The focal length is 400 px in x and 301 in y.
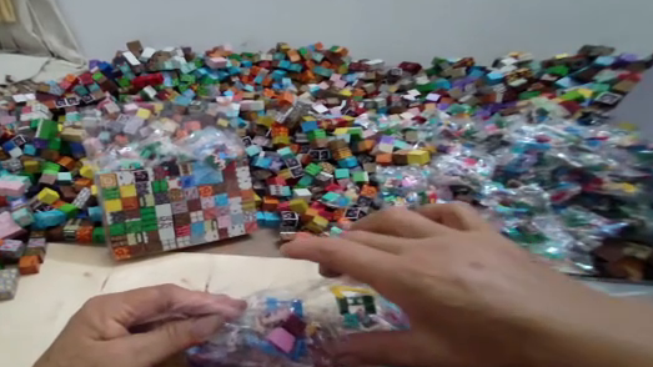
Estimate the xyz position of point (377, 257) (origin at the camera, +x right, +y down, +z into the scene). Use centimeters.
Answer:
(2.1, 4.6, 20.7)

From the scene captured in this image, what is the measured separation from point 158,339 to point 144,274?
285mm

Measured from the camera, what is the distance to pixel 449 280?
19.2 cm

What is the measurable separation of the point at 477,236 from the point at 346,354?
3.99 inches

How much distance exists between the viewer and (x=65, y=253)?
44.6 centimetres

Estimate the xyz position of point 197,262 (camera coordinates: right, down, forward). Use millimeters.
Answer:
(-161, 135, 486)

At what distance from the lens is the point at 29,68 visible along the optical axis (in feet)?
3.237

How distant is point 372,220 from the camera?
24.8 centimetres

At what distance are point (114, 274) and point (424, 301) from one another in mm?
390

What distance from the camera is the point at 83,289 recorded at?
404 millimetres

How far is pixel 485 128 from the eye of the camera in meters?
0.644

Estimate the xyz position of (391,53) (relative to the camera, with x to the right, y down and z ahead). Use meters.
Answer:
(0.166, -0.489, 1.249)

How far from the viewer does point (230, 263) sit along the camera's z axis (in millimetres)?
502

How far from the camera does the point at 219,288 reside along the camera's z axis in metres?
0.468

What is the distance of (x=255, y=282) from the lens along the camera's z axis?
19.24 inches
